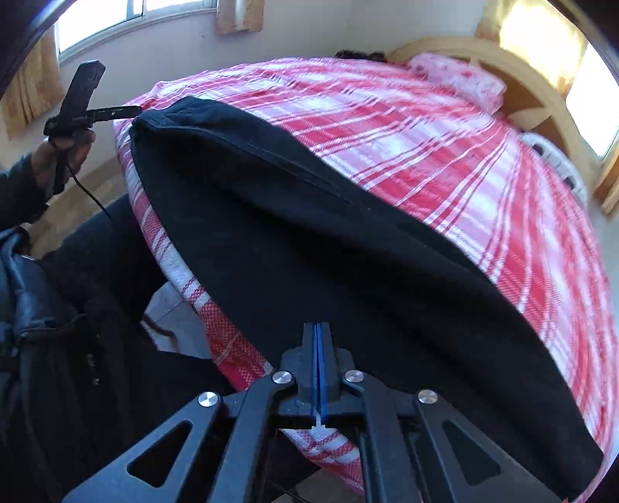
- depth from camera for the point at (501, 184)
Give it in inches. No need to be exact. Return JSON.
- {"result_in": 13}
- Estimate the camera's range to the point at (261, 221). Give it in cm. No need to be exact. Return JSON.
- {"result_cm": 18}
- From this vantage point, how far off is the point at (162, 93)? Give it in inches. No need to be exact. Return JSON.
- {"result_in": 15}
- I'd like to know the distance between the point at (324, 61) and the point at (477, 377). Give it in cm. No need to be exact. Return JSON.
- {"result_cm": 101}
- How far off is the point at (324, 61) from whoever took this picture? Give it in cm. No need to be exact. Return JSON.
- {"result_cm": 65}
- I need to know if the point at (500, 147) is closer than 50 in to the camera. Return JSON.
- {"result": true}
